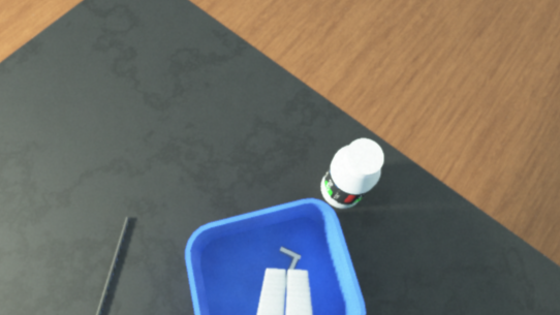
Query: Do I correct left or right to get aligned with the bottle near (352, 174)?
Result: Right
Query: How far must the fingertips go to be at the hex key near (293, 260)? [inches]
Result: Approximately 10.4 in
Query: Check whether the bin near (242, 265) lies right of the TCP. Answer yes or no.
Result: No
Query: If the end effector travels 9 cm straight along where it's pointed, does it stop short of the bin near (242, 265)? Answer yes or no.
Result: Yes
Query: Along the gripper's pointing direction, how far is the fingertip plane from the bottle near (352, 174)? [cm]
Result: Approximately 19.9 cm
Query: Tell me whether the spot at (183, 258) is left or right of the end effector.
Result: Left
